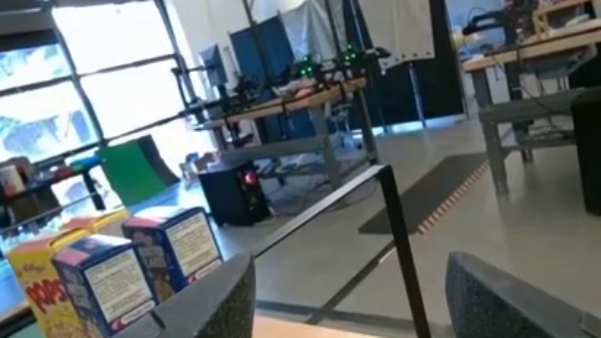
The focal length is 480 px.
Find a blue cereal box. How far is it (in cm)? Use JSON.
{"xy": [113, 297], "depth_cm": 35.2}
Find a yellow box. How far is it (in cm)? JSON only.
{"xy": [32, 253], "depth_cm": 43.4}
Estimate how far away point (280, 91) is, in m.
3.477
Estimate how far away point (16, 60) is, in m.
4.261
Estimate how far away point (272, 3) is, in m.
3.976
